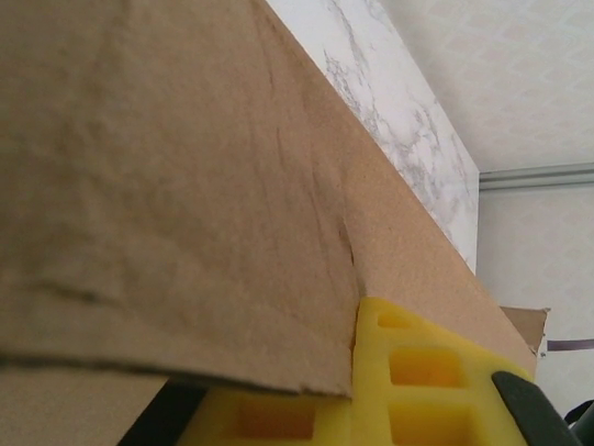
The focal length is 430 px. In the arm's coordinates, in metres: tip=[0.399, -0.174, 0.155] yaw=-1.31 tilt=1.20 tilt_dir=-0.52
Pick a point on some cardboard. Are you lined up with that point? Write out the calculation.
Cardboard: pixel (183, 230)
Spot straight below the gripper: (24, 299)
Gap right in the picture ~ -0.049 m, ignoring height (the point only appears right of the landing spot because of the viewpoint)
Gap up in the picture ~ 0.016 m
Picture right, in the arm's axes = (cos(yaw), sin(yaw)) = (cos(-1.31), sin(-1.31)) = (0.258, -0.966)
Picture up, in the arm's axes = (-sin(yaw), cos(yaw)) = (0.966, 0.258)
Move = gap right * picture right + gap up * picture up = -0.049 * (0.258, -0.966) + 0.016 * (0.966, 0.258) = (0.003, 0.051) m
Target = tip + move = (0.399, -0.174) + (0.003, 0.051) = (0.402, -0.123) m
Distance to move = sqrt(0.003**2 + 0.051**2) = 0.051 m
Lined up (within 0.02 m)? 0.051 >= 0.02, so no
